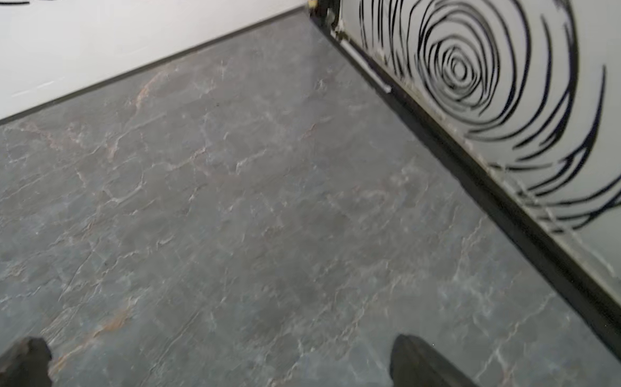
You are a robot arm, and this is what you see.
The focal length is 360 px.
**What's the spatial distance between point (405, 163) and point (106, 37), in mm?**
362 millimeters.

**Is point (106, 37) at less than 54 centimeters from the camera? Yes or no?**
Yes.

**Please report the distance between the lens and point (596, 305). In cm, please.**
29.7 centimeters.

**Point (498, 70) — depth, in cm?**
32.6 centimeters.

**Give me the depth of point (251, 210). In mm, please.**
301 millimeters.

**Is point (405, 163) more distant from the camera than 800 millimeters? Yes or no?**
No.

